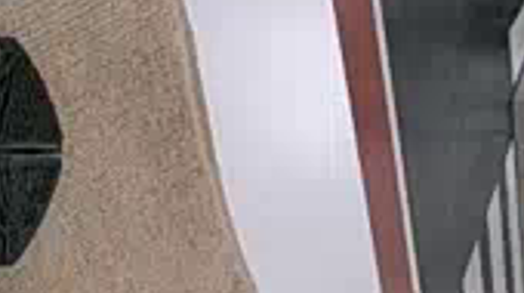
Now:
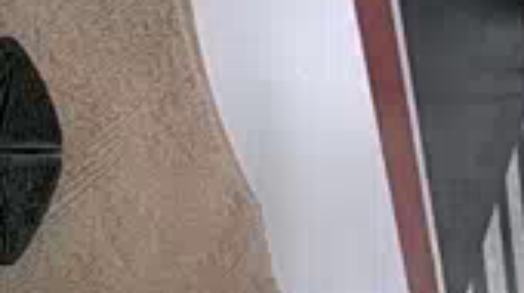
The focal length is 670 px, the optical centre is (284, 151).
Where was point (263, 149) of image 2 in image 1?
[258, 225]
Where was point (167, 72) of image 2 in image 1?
[173, 168]
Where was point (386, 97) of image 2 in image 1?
[372, 133]
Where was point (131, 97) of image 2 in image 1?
[137, 194]
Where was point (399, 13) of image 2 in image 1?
[386, 51]
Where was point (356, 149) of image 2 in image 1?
[346, 216]
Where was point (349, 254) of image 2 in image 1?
out of view
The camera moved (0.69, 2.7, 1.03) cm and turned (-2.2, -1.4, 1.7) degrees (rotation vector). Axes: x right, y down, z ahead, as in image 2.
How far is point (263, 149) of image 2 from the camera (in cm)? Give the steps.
Match in image 1: (258, 225)
Lens distortion: small
With the camera's turn undone = (258, 225) rotated by (2.2, 1.4, -1.7) degrees = (276, 200)
Parallax in y = 200 − 149 = 51 px
Pixels from centre = 200 − 151 = 49 px
Depth = (focal length × move down − pixels from centre × move ahead) ÷ parallax = (670 × 2.7 − 49 × 1.03) ÷ 51 = (1809 − 50.47) ÷ 51 = 1758.53 ÷ 51 = 34.5 cm
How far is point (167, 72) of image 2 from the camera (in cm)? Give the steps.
Match in image 1: (173, 168)
Lens distortion: small
With the camera's turn undone = (173, 168) rotated by (2.2, 1.4, -1.7) degrees = (190, 145)
Parallax in y = 145 − 72 = 73 px
Pixels from centre = 145 − 151 = -6 px
Depth = (focal length × move down − pixels from centre × move ahead) ÷ parallax = (670 × 2.7 − (-6) × 1.03) ÷ 73 = (1809 − (-6.18)) ÷ 73 = 1815.18 ÷ 73 = 24.9 cm
